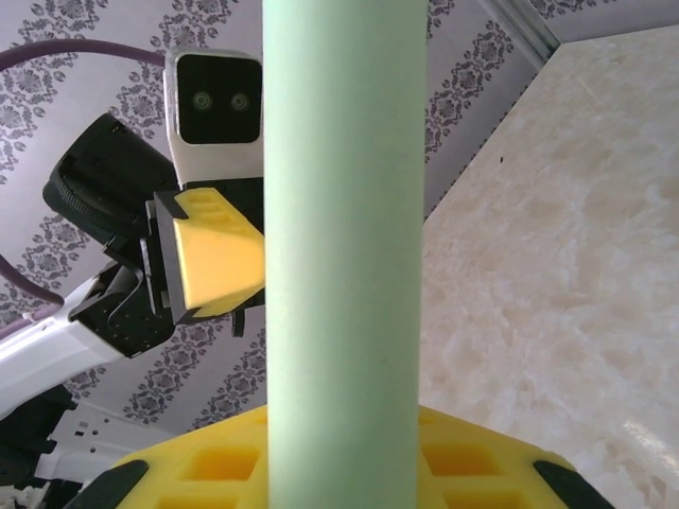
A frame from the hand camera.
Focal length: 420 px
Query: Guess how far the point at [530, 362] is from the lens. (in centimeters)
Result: 42.2 cm
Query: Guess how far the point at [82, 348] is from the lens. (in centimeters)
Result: 31.8 cm
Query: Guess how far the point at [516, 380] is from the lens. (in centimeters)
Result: 42.4 cm
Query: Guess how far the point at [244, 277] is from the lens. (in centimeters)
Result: 14.4 cm
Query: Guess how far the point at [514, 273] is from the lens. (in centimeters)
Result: 50.3 cm
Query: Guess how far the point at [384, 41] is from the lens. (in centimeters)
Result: 5.2 cm
